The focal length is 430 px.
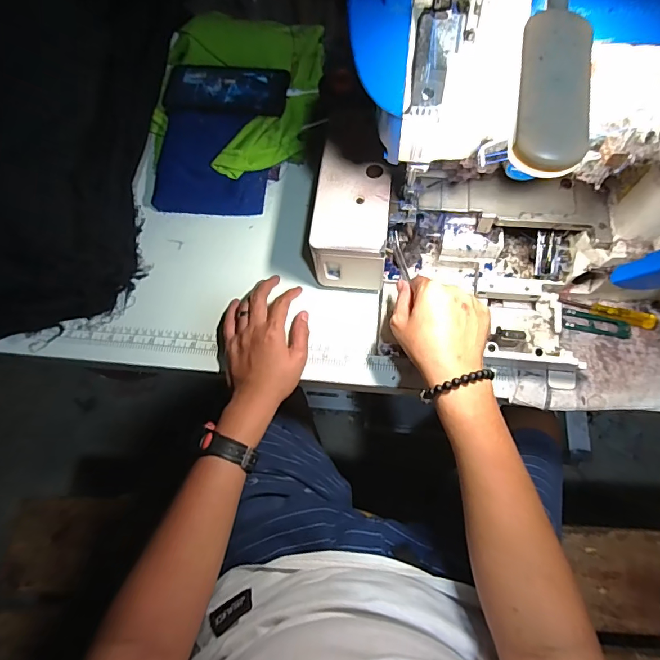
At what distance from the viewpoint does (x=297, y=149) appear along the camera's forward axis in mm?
568

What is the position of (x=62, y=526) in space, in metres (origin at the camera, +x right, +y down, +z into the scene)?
(-0.386, 0.283, 0.646)

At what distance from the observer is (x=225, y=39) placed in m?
0.581

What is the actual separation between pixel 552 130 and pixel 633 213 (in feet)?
0.861

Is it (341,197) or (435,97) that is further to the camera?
(341,197)

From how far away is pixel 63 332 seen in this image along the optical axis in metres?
0.521

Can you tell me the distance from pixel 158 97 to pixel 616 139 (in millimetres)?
602

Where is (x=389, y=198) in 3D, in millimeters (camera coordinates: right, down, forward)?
(62, -137, 435)

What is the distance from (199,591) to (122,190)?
430mm

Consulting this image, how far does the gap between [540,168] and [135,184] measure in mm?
544

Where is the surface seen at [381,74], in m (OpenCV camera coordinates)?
(0.033, -0.160, 0.261)

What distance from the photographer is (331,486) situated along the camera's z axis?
54.2cm

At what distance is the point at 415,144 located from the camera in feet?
1.060

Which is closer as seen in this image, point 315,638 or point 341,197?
point 315,638

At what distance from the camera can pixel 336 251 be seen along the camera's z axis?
0.422m

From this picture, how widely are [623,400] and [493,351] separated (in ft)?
0.522

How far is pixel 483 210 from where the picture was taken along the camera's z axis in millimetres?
418

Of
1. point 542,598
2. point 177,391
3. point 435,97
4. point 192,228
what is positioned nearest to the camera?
point 435,97

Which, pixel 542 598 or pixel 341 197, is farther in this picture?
pixel 341 197

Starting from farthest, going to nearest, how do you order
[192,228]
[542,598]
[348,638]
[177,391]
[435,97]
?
[177,391]
[192,228]
[348,638]
[542,598]
[435,97]

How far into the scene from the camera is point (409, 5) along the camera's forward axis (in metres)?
0.231

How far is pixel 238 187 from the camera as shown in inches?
21.78

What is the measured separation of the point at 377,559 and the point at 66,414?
113.7 centimetres
